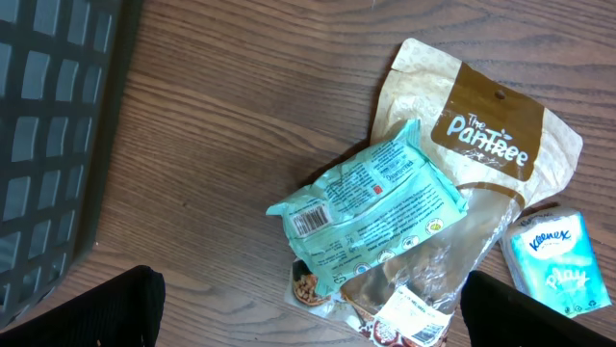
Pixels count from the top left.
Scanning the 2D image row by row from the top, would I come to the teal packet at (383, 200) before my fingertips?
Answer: Yes.
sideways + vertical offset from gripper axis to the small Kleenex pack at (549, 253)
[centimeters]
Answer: To line the gripper up with the small Kleenex pack at (549, 253) in its own frame, it should move 17.2 cm right and 7.6 cm down.
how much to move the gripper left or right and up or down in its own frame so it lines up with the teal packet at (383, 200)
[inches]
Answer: The alignment correction needed for the teal packet at (383, 200) in the gripper's own frame is 2.0 in right and 1.5 in down.
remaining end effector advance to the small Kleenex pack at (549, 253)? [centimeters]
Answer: Around 10.3 cm to go.
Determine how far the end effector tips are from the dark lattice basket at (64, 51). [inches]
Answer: Estimated at 7.9 in.
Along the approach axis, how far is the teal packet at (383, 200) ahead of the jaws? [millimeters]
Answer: Approx. 113 mm.
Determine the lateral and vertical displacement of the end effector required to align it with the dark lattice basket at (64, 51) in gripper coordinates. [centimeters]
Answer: Move the gripper 14.5 cm left and 5.7 cm up.
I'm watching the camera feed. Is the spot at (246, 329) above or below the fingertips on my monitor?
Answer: The spot at (246, 329) appears below the fingertips in the shot.
